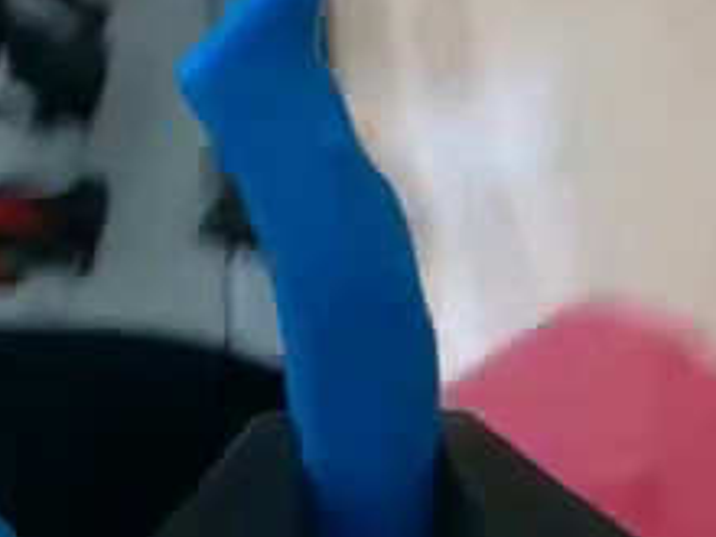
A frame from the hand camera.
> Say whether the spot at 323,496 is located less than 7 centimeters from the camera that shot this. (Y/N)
N
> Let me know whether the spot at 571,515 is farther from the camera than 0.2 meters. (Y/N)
N
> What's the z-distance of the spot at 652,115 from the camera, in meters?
Roughly 0.310 meters.
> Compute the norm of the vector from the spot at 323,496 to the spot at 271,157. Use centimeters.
It comes to 3.0 centimeters.
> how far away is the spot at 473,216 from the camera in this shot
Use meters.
Maybe 0.374 meters.
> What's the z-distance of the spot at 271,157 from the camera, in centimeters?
Approximately 9.3 centimeters.
